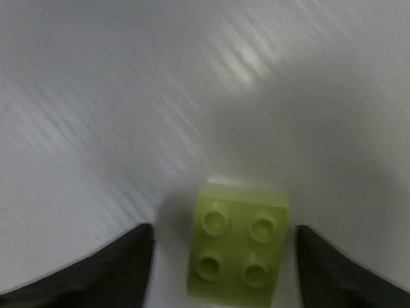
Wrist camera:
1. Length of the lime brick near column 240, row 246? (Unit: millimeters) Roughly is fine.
It's 43 mm long.
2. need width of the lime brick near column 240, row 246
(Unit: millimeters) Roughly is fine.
Around 31 mm, I'd say.
